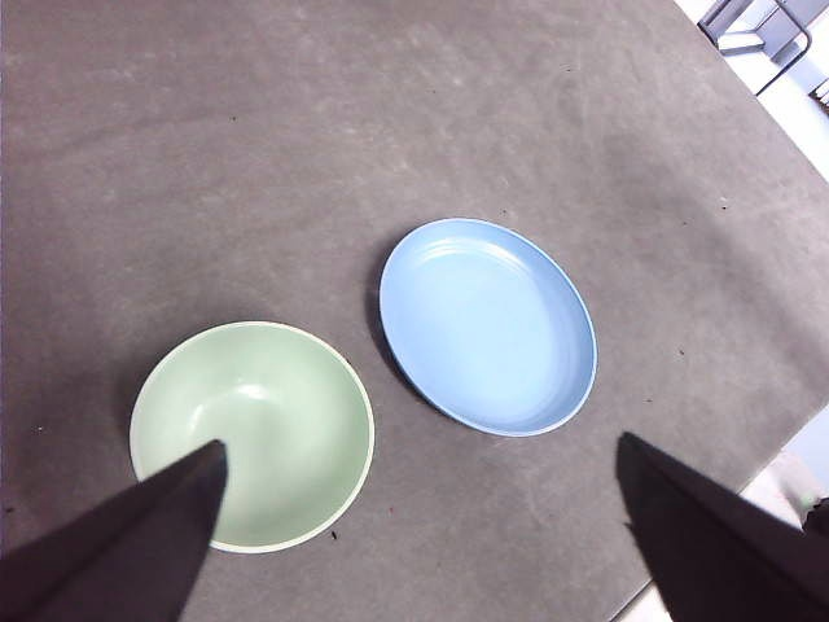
Q: What's the along-axis gap between the gripper tips and the green bowl at (263, 388) in inches? Answer in JSON.
A: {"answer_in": 10.0}
Q: The blue plate at (487, 327), left or right of the fingertips, and how much in inches? Answer in JSON. Count right as positive.
A: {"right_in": 2.1}
Q: Is the green bowl at (263, 388) positioned to the left or right of the gripper in this frame? Answer in JSON.
A: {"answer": "left"}
Q: How far is it, along the gripper's heading, from the fingertips to the blue plate at (487, 327) in inches? Answer in JSON.
A: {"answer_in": 14.3}
